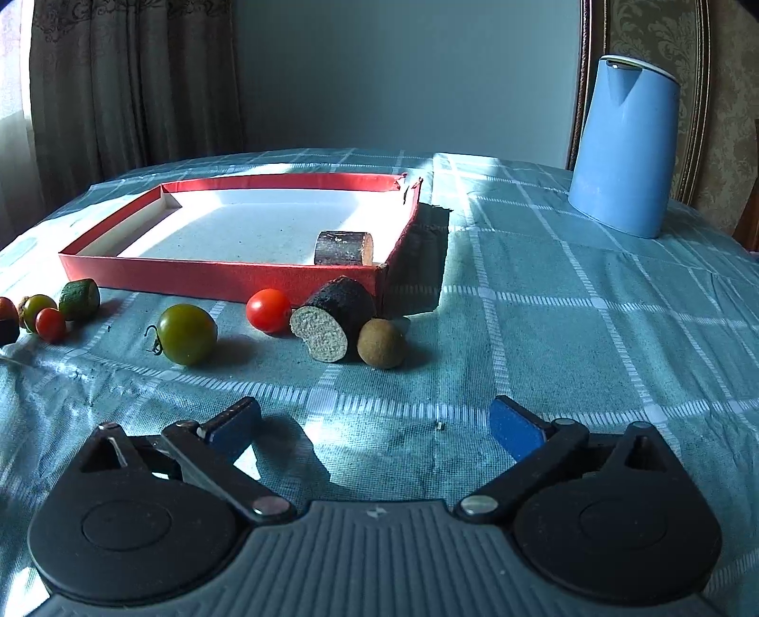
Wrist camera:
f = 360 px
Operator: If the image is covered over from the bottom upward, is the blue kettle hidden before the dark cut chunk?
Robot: no
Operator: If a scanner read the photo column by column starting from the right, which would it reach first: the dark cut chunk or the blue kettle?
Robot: the blue kettle
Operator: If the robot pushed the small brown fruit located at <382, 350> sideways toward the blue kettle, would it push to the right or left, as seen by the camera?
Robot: right
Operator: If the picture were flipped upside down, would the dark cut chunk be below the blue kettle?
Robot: no
